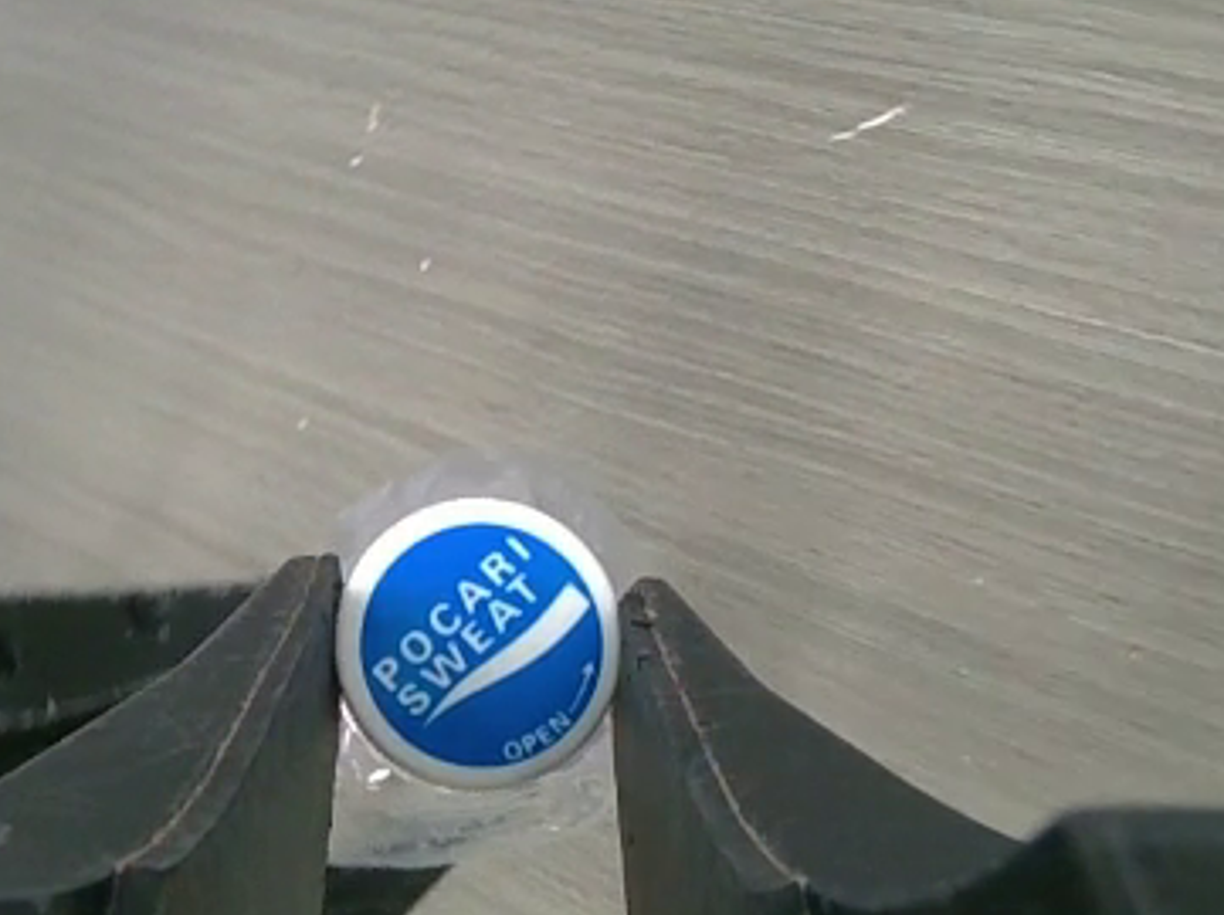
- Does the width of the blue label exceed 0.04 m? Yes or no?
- No
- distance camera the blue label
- 0.13 m
